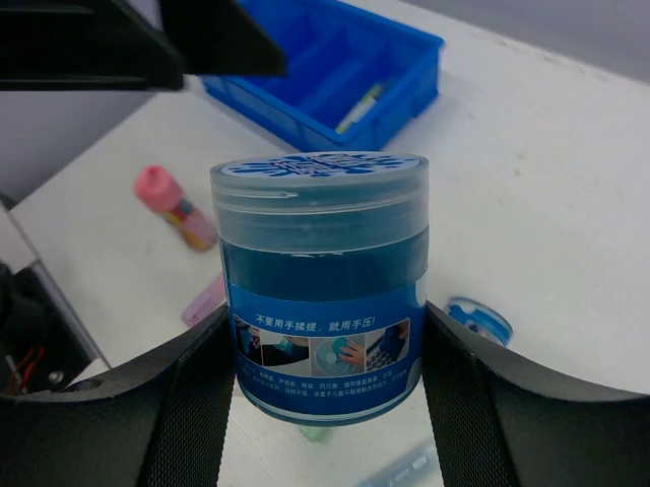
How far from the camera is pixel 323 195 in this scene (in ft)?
0.283

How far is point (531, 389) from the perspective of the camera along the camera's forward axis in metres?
0.065

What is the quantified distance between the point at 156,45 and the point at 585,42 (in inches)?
24.67

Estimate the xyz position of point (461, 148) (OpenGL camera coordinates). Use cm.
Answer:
(16.4, 12.9, -50.9)

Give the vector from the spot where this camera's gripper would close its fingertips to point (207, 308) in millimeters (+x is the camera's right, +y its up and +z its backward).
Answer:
(-143, -51, -311)

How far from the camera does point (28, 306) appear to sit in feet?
1.533

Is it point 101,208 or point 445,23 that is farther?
point 445,23

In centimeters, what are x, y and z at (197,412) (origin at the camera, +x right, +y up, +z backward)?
(-3.2, -3.9, -9.4)

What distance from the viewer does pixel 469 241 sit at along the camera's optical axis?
1.466 feet

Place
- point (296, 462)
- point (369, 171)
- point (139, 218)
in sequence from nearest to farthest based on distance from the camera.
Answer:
point (369, 171), point (296, 462), point (139, 218)

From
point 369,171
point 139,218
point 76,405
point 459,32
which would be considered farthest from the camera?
point 459,32

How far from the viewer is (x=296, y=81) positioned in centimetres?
57.1

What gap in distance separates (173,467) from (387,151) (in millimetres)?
491

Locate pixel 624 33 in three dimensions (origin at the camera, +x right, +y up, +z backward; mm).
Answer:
(376, 279, -511)

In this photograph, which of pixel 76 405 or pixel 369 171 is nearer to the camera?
pixel 76 405

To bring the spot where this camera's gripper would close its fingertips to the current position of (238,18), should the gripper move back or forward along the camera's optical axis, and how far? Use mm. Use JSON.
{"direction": "forward", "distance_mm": 56}

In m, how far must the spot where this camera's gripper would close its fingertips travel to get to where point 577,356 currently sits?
0.331

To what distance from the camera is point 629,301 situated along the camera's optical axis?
38.5cm

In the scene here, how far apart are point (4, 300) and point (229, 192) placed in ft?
1.611

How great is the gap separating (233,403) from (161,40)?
0.369 m

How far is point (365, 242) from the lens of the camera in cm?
9.2

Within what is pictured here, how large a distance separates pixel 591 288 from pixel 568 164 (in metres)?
0.157

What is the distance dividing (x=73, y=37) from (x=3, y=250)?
60.2 centimetres

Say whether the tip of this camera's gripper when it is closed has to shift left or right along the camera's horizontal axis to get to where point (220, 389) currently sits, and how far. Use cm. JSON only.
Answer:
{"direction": "left", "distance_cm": 3.1}

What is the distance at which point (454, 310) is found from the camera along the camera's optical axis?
1.168ft

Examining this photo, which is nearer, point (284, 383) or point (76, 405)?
point (76, 405)

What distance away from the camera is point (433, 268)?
1.444ft
